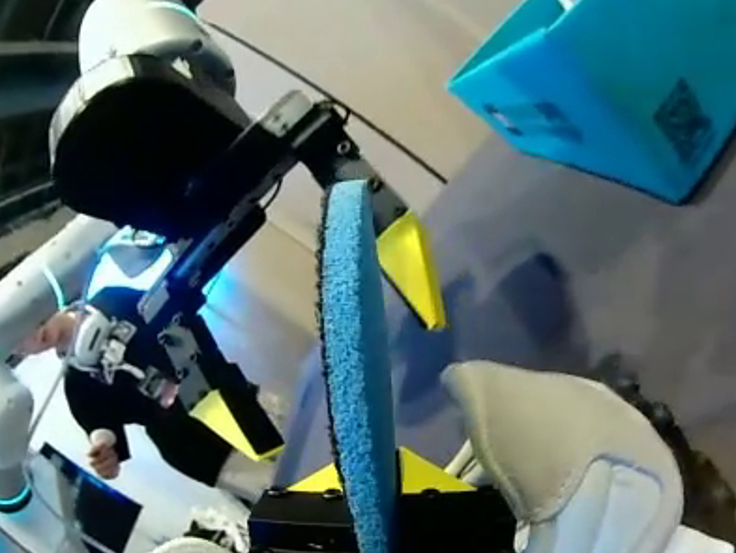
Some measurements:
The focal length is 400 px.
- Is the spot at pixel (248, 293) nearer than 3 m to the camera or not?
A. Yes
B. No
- A
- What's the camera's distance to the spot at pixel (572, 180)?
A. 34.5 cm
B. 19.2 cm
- A
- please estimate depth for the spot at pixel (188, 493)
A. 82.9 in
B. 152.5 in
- A
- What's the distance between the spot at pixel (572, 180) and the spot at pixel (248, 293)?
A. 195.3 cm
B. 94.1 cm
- A
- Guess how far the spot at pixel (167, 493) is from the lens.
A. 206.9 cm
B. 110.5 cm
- A
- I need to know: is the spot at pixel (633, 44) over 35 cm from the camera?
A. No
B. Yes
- A
